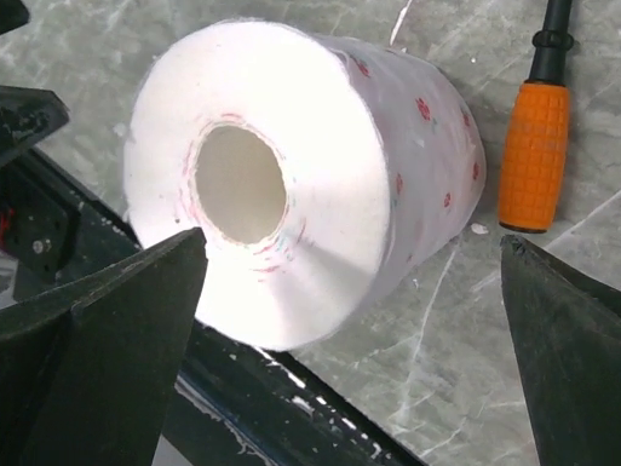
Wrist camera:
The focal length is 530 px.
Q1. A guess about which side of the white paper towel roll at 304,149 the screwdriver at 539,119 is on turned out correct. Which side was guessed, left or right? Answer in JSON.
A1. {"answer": "right"}

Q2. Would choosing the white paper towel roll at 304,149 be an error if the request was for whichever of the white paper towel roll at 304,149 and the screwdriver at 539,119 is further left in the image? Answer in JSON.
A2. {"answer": "no"}

